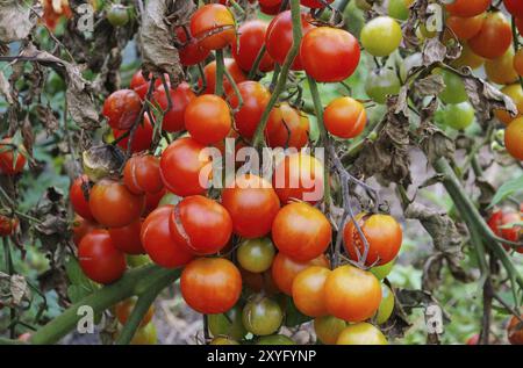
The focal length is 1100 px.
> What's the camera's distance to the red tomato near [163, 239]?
66.7 centimeters
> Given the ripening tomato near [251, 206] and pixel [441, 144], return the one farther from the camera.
Pixel [441, 144]
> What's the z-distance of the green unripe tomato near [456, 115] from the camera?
94.2 centimeters
